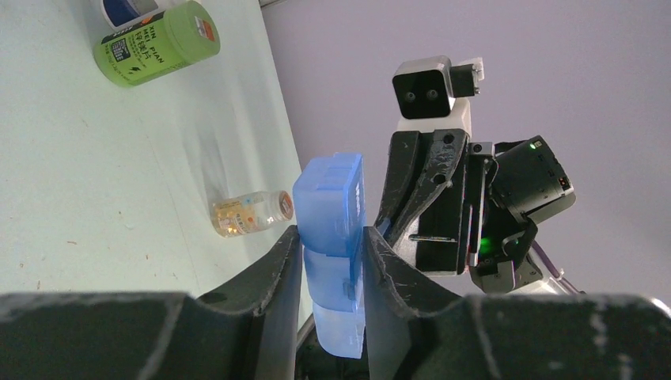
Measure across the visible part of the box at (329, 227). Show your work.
Real span ≈ 8.8 cm
Opposite edges: (326, 156), (336, 356)
Apparent span = √((336 − 326)² + (356 − 156)²) = 200 px
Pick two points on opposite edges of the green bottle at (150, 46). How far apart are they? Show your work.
Real span ≈ 11.7 cm
Opposite edges: (98, 67), (214, 22)
Apparent span = √((214 − 98)² + (67 − 22)²) = 124 px
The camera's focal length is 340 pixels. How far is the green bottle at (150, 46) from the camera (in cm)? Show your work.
Depth = focal length × real span ÷ apparent span = 340 × 11.7 ÷ 124 = 32.1 cm
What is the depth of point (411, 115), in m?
0.276
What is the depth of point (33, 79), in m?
0.261
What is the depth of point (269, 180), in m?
0.621
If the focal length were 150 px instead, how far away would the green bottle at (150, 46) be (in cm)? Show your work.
Depth = focal length × real span ÷ apparent span = 150 × 11.7 ÷ 124 = 14.2 cm
